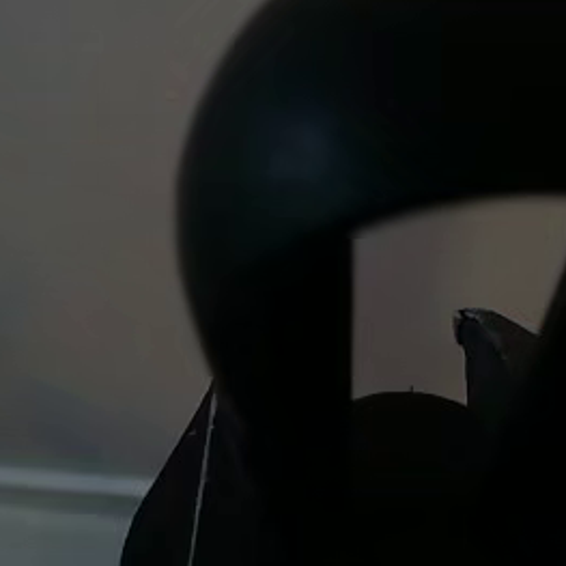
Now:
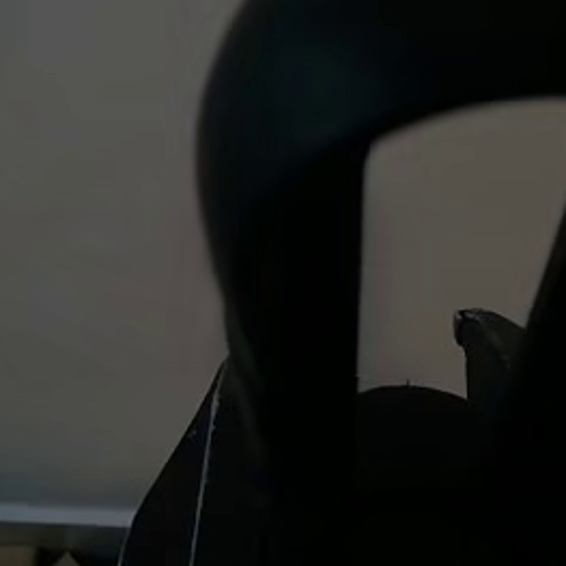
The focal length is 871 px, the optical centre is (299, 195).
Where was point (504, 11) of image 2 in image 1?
on the gripper
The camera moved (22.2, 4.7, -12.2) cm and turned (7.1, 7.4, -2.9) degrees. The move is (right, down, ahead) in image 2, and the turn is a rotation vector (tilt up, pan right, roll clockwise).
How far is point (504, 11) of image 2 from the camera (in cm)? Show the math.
Match in image 1: it moves with the camera, so can't triangulate
Depth by eye ~ 4.0 cm
